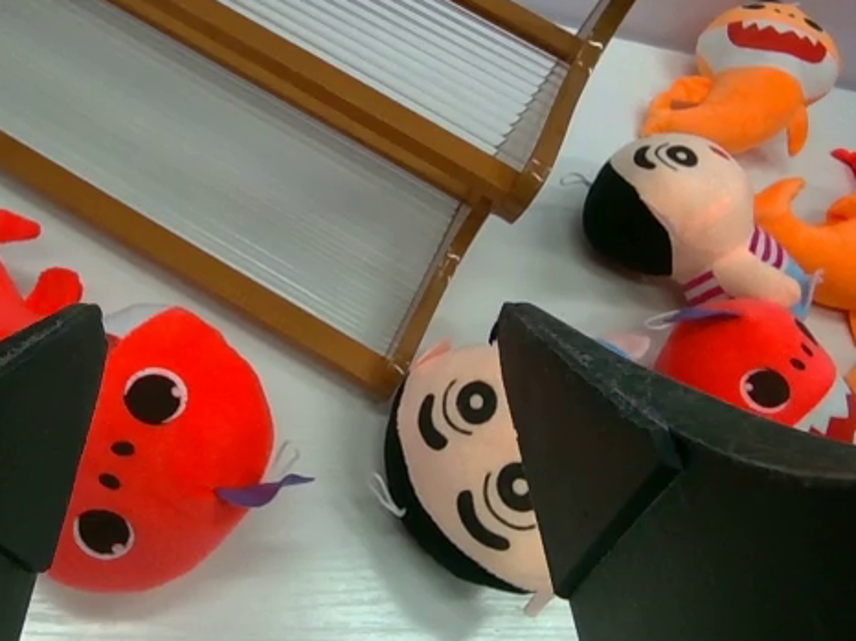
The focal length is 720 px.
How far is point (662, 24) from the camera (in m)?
0.728
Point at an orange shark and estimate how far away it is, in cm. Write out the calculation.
Location: (766, 59)
Endpoints: (696, 58), (808, 115)
Span in the image = √((808 − 696)² + (115 − 58)²) = 126 px
Actual span ≈ 11.0 cm
Distance = focal length × actual span ÷ span in the image = 720 × 11.0 ÷ 126 = 62.9 cm
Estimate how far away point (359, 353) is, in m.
0.409
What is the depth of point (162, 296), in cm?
41.9
